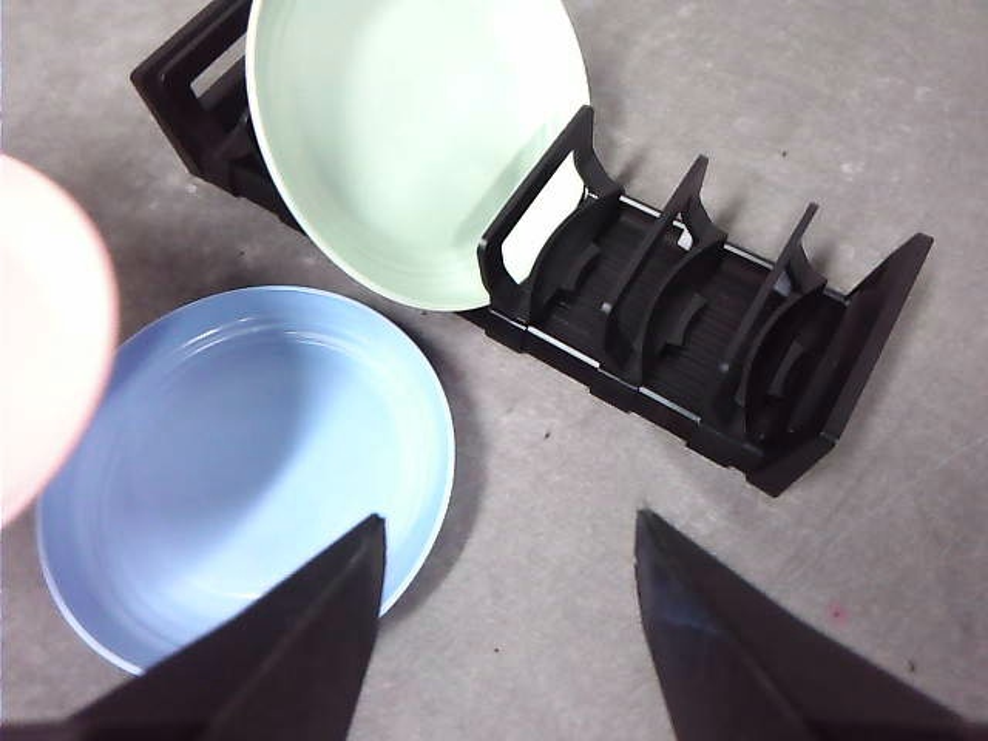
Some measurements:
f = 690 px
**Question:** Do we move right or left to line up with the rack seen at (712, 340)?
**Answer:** right

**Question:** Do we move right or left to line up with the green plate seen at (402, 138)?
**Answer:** left

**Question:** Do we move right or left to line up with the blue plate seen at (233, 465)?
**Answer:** left

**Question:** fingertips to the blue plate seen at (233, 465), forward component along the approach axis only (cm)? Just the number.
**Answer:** 21.3

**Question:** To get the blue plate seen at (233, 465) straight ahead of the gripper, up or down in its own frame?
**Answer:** down

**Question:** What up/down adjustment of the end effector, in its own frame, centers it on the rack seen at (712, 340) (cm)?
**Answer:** down: 5.1

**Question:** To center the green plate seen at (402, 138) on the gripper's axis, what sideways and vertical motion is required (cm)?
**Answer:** left: 5.4, then up: 5.3

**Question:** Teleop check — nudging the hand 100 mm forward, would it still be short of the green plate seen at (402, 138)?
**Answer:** Yep.

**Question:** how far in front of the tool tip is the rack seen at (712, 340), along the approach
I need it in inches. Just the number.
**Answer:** 10.1

